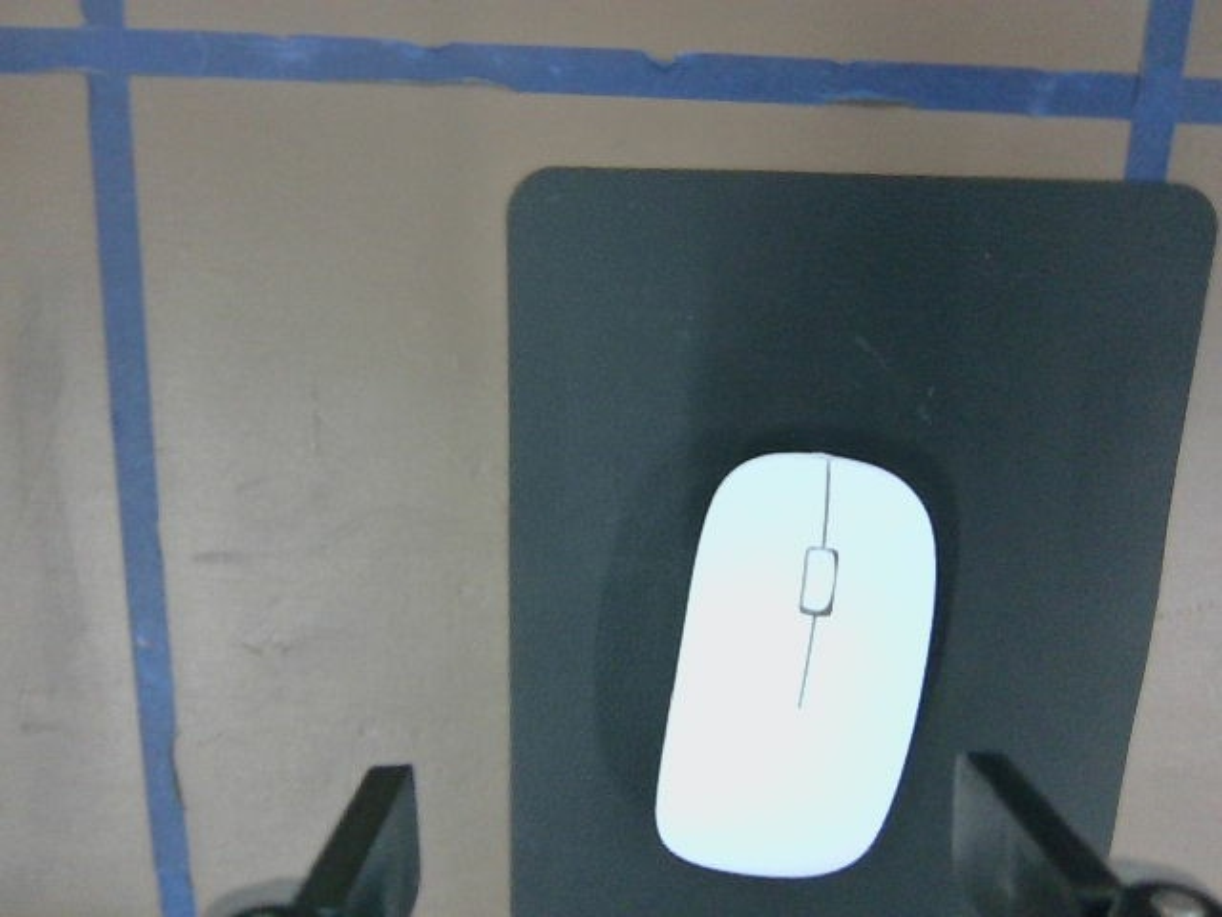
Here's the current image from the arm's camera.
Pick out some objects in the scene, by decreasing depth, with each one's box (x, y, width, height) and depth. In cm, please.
- black mouse pad: [510, 170, 704, 747], 21.2 cm
- blue tape: [88, 75, 107, 842], 20.8 cm
- white computer mouse: [655, 453, 281, 424], 20.7 cm
- blue tape: [0, 29, 1136, 89], 19.9 cm
- blue tape: [1125, 0, 68, 181], 19.7 cm

